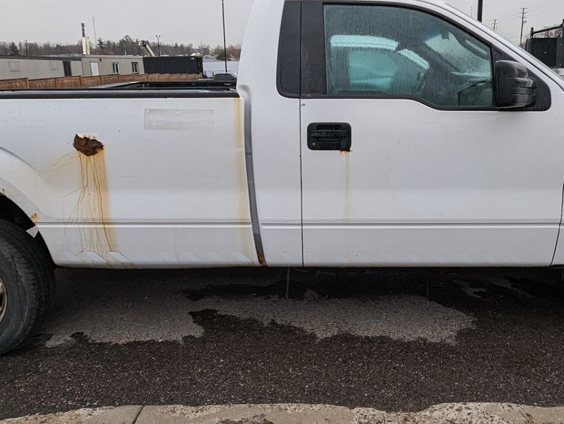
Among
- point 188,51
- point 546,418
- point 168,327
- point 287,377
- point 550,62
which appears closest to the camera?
point 546,418

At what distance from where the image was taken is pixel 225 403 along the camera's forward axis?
2.81m

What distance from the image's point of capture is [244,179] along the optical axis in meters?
3.02

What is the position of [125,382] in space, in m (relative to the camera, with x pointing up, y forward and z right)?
(-0.89, 3.08, -0.82)

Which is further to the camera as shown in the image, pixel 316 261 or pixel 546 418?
pixel 316 261

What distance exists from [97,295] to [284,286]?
137 centimetres

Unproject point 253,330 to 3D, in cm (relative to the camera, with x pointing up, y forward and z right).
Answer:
(-73, 358, -17)

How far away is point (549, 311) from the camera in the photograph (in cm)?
365

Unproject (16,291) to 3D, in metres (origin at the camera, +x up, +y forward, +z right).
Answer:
(-0.43, 3.24, -1.47)

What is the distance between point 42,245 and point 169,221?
867mm

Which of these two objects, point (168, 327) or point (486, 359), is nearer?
point (486, 359)

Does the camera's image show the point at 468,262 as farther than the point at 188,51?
No

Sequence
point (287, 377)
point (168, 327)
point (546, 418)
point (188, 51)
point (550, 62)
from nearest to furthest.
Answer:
1. point (546, 418)
2. point (287, 377)
3. point (168, 327)
4. point (550, 62)
5. point (188, 51)

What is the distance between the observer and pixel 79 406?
9.53 feet

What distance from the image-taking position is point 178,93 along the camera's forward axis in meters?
2.99

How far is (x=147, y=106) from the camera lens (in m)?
2.98

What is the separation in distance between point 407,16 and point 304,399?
6.83ft

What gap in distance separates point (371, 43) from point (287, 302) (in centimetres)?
189

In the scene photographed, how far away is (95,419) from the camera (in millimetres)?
2624

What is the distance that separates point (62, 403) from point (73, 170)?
1.19 metres

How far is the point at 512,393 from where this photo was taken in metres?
2.78

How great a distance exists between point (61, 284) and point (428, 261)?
292 cm

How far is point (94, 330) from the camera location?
3.70m
